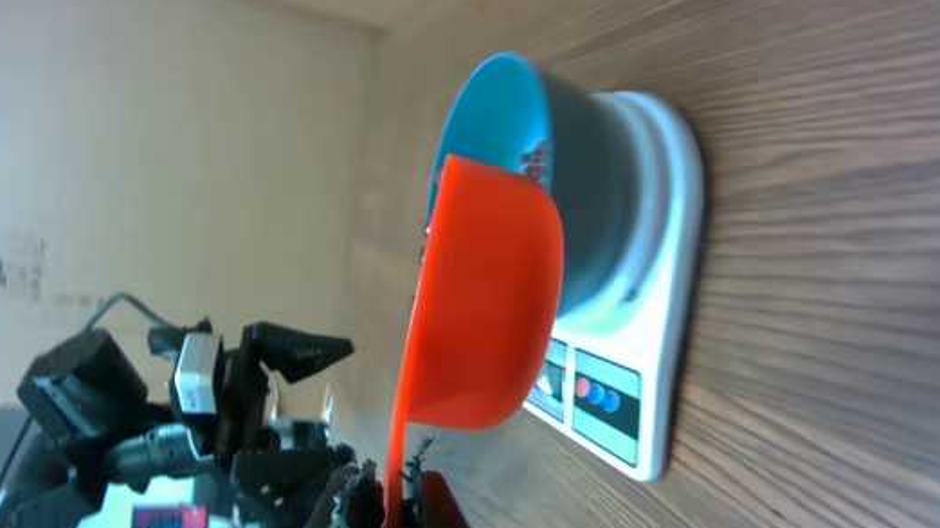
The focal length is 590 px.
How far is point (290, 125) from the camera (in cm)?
105.3
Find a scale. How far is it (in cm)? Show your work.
Location: (605, 384)
Edge pixels: (590, 453), (668, 104)
Apparent span = √((668 - 590)² + (453 - 104)²) = 358 px
Physical span ≈ 20.9 cm
Distance = focal length · physical span / apparent span = 590 · 20.9 / 358 = 34.4 cm
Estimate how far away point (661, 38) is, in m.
0.357
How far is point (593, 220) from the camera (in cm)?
28.9
